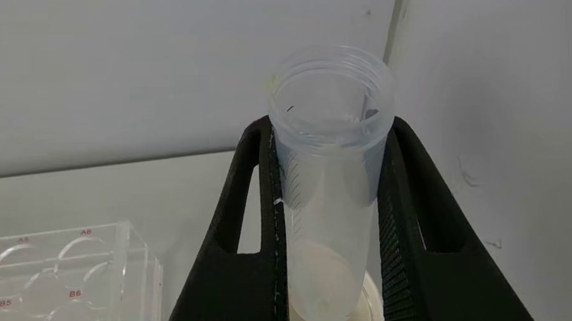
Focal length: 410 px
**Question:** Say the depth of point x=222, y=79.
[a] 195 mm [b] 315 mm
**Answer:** [b]

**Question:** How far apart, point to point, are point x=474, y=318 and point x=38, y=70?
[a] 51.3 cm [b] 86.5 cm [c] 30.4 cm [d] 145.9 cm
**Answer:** [c]

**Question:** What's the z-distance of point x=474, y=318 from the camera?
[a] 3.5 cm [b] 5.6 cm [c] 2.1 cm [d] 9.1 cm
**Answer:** [d]

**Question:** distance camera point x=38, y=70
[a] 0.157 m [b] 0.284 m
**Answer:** [b]

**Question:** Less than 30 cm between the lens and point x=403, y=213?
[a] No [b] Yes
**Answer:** [b]

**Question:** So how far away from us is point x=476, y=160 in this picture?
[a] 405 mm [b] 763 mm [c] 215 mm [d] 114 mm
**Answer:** [c]

